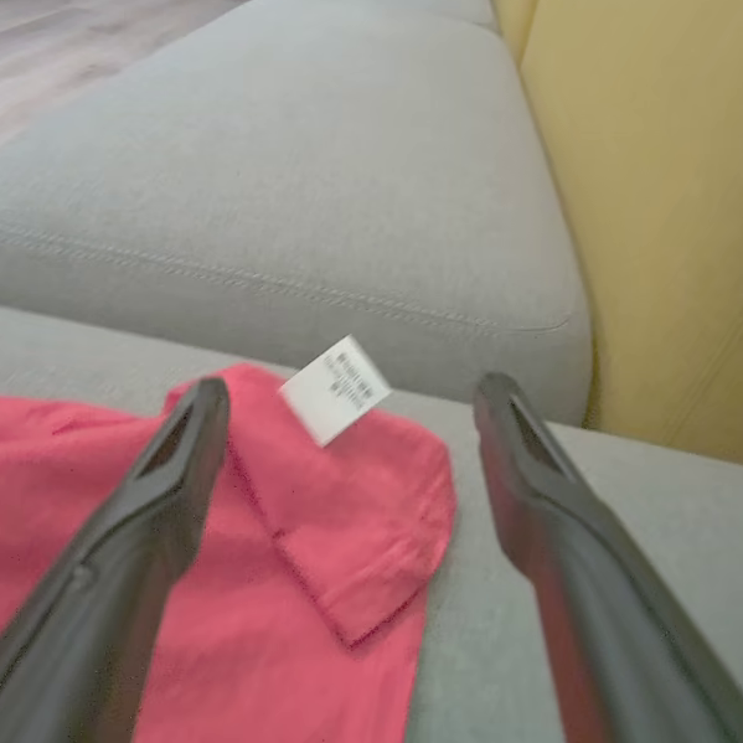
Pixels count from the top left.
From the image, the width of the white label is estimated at 33mm.
